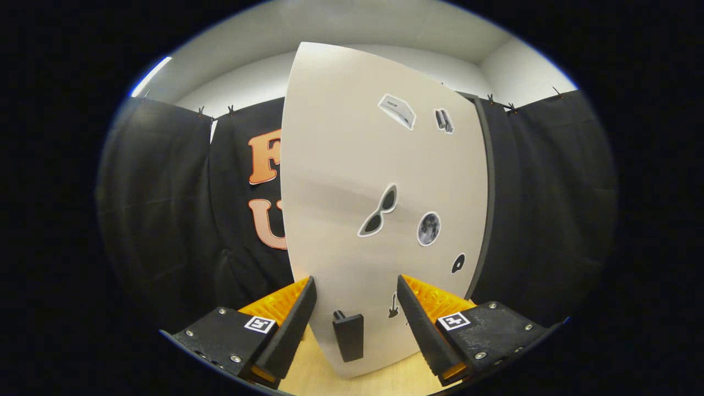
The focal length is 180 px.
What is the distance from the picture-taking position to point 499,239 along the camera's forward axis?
2.527 feet

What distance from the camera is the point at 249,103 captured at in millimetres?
863

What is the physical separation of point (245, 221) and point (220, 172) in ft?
1.276

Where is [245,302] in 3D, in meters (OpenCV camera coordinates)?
(-0.735, 0.731, 0.845)

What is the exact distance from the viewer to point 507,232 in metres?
0.752

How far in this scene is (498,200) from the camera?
77.0cm

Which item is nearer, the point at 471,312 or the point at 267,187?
the point at 471,312

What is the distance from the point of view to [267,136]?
744 millimetres

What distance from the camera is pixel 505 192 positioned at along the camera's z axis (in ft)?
2.470

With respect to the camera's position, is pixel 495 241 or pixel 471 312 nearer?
pixel 471 312

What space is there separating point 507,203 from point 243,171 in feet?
4.763

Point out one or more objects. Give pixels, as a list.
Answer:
- small black handle (349, 334)
- shoe cabinet door (336, 165)
- round grey moon (428, 229)
- small black guitar (394, 308)

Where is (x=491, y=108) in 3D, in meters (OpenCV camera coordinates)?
(0.835, -0.688, 0.716)

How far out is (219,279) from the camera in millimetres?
797

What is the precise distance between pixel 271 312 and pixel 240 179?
967 mm

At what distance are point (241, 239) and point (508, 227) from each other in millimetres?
1547

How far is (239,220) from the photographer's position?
86.1 centimetres
